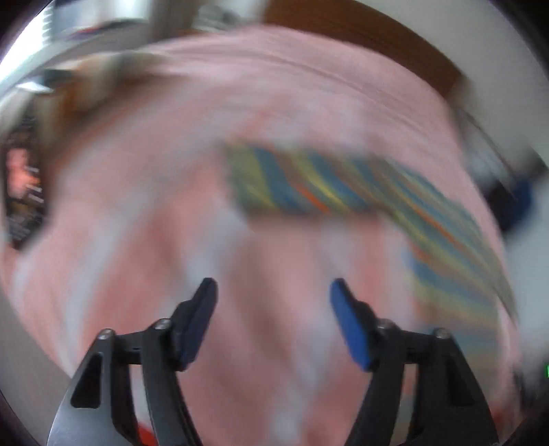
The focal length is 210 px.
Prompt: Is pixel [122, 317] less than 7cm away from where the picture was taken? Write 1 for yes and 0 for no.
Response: 0

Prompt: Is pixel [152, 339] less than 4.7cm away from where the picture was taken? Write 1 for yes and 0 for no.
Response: 0

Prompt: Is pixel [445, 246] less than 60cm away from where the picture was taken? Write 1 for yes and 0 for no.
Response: 1

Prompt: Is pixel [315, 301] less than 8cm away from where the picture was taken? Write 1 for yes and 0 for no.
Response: 0

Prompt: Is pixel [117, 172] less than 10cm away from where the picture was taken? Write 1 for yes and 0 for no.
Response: 0

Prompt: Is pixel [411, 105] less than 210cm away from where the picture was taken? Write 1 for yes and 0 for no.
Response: 1

